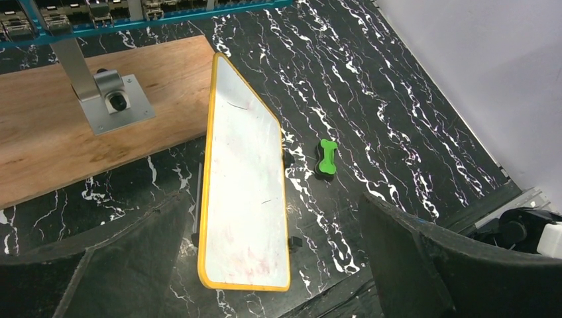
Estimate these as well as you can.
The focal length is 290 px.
Tell me how far into the scene pixel (421, 187) sits, measured from the camera. [cm] Reply in plain English.
Pixel (421, 187) lies at roughly 61.0 cm from the camera.
Camera-to-pixel (161, 57) range? [cm] Reply in plain English.
Pixel (161, 57) appears at a camera distance of 55.8 cm.
depth from camera for pixel (61, 201)
[cm] Reply in plain English.
Pixel (61, 201) appears at a camera distance of 41.2 cm.
What's the camera's distance to pixel (111, 162)? [cm] Reply in plain English.
Seen from the camera, pixel (111, 162) lies at a depth of 44.5 cm.
Depth to pixel (128, 256), please. [cm] Reply in plain English.
Pixel (128, 256) appears at a camera distance of 9.0 cm.
Estimate the true distance between pixel (111, 162) and pixel (128, 256). [cm] Reply in plain English.
The segment joining pixel (111, 162) and pixel (128, 256) has a length of 41.4 cm.
What's the distance between pixel (187, 42) and pixel (527, 72)? [cm] Reply in plain English.
The real-world distance between pixel (187, 42) and pixel (527, 72) is approximately 77.1 cm.
what is distance between pixel (421, 187) and pixel (161, 57)
[cm] Reply in plain English.
The distance of pixel (421, 187) from pixel (161, 57) is about 59.6 cm.
